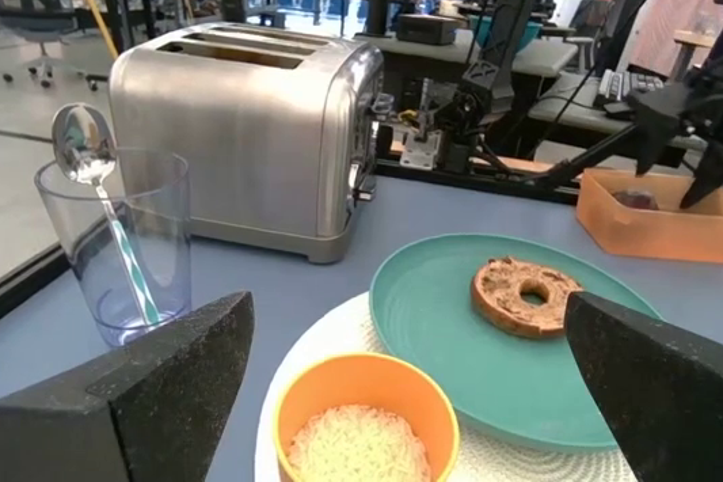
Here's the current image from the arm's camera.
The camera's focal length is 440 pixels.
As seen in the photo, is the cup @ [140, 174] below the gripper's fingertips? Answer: no
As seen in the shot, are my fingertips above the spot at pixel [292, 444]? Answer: yes
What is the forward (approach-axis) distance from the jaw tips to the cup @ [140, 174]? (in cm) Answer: 22.5 cm
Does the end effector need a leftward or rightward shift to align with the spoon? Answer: left
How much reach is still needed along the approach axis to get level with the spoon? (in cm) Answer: 18.1 cm
